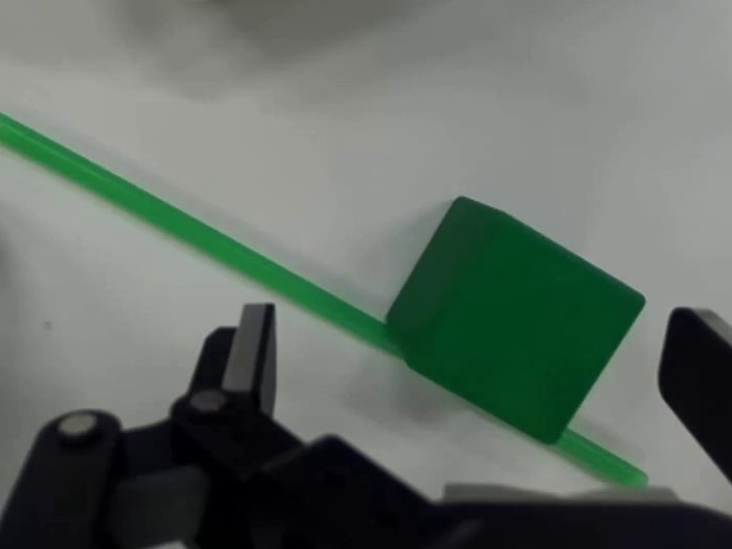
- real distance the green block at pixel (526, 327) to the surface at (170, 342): 11.8 cm
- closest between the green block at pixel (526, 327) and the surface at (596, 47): The green block at pixel (526, 327)
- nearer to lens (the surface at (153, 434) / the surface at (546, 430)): The surface at (153, 434)
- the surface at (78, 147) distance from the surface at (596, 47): 17.1 cm
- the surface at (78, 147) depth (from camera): 22.2 cm
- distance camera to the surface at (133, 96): 22.1 cm
